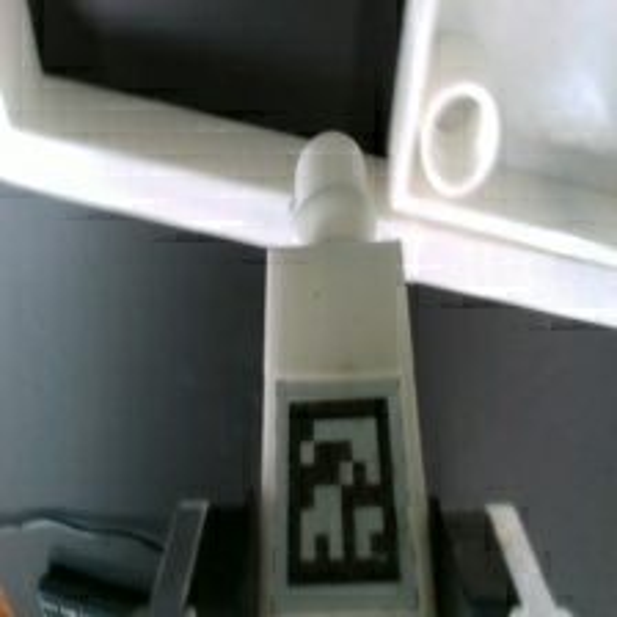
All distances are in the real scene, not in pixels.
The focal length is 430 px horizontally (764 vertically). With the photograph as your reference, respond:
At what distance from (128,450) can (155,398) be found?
0.06 m

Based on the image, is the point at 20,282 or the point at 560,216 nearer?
the point at 560,216

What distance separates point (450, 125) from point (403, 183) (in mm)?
32

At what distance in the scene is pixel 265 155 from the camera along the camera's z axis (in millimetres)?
226

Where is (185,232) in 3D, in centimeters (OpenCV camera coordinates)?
(-7.9, -2.5, 27.2)

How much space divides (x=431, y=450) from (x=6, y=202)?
0.30m

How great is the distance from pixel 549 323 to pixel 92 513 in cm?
40.1

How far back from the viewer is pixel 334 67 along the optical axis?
21.7 centimetres

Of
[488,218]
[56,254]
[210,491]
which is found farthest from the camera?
[210,491]

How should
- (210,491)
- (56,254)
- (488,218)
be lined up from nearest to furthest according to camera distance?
1. (488,218)
2. (56,254)
3. (210,491)

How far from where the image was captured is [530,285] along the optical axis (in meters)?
0.22

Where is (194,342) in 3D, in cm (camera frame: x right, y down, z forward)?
(-8.5, 1.6, 31.0)

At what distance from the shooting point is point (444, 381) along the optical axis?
299 mm

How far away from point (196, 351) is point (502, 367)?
21.1cm

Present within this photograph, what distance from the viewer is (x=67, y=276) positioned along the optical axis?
297 mm

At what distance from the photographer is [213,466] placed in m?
0.37

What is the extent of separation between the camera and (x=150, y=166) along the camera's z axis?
0.22 meters

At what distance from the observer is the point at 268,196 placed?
217 mm

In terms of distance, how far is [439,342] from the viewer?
0.28m

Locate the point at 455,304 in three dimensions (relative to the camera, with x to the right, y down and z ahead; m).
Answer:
(0.089, 0.000, 0.271)

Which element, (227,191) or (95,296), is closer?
(227,191)

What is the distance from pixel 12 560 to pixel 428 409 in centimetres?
45.7

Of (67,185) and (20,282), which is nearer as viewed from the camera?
(67,185)
